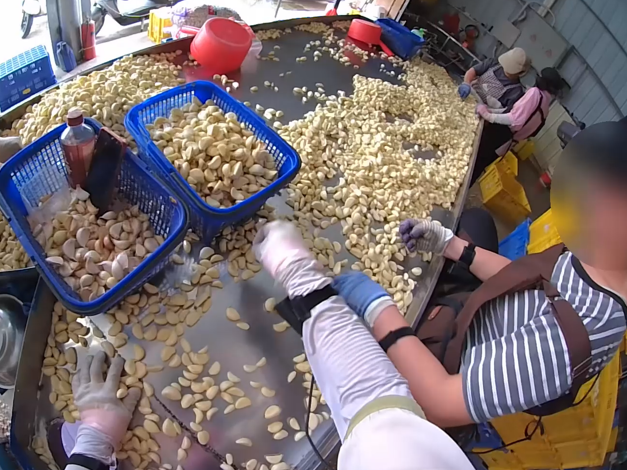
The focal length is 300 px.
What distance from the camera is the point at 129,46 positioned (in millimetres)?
2058

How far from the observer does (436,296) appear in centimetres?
70.7

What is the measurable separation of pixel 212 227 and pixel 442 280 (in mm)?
565

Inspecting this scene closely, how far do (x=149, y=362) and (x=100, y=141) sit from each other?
0.40 metres

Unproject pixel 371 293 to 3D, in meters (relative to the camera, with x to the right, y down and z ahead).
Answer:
(0.110, 0.105, 0.535)

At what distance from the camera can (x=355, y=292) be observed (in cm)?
54.0

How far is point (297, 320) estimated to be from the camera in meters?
0.43

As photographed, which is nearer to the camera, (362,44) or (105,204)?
(105,204)

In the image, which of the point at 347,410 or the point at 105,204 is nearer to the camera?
the point at 347,410

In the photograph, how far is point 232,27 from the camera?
0.82 meters

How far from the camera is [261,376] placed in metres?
0.64

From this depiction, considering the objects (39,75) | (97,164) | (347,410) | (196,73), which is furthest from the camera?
(39,75)

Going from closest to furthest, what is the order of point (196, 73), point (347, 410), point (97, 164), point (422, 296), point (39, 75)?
point (347, 410)
point (97, 164)
point (422, 296)
point (196, 73)
point (39, 75)

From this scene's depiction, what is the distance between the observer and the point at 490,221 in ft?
2.68

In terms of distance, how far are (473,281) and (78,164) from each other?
0.92m

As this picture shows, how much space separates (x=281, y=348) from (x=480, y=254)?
544 mm

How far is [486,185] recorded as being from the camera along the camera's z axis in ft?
8.51

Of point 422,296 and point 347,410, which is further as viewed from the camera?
point 422,296

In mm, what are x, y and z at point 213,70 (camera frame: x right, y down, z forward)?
(-331, -601, 907)

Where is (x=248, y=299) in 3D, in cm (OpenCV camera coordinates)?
(-14.3, 14.6, 64.1)

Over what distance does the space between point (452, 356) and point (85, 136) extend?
30.05 inches

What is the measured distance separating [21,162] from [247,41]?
82.4cm

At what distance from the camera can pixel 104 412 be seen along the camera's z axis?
31.7cm
